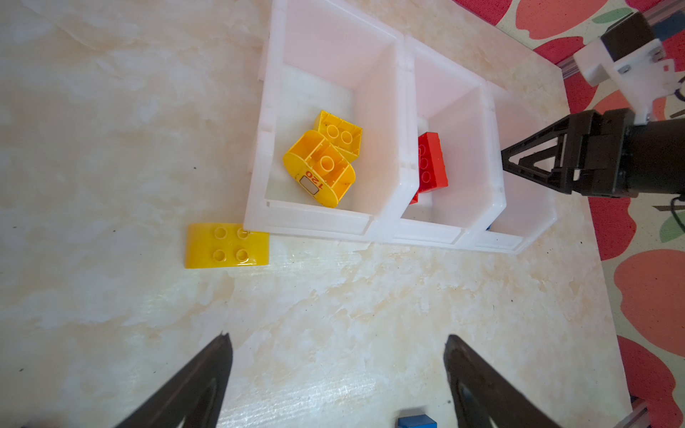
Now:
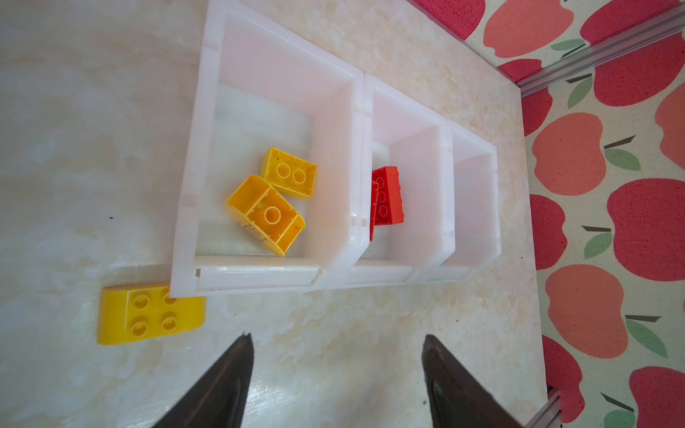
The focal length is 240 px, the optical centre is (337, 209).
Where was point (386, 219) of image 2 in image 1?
[430, 184]
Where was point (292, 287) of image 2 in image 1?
[345, 234]
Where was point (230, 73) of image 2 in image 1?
[286, 50]
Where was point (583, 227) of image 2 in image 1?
[655, 207]
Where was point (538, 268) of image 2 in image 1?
[603, 257]
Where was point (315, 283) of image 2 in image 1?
[366, 231]
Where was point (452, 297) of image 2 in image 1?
[504, 275]
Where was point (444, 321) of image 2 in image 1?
[497, 299]
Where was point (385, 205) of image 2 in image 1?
[428, 170]
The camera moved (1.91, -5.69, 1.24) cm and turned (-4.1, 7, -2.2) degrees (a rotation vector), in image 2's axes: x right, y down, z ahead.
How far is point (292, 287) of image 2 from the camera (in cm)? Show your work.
Match in image 1: (345, 234)
Lens distortion: small
Corrected for the turn = (345, 234) rotated by (4.1, -7, 2.2) degrees = (315, 217)
Shift in y = 217 - 287 = -70 px
Pixels from centre = 217 - 209 = 8 px
Depth = (focal length * move down - pixels from centre * move ahead) / shift = (240 * (-5.69) - 8 * 1.24) / (-70) = (-1365.6 - 9.92) / (-70) = -1375.52 / (-70) = 19.7 cm
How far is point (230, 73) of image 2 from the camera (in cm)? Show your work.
Match in image 1: (286, 50)
Lens distortion: small, but non-square pixels can throw off triangulation
Depth: about 20.6 cm
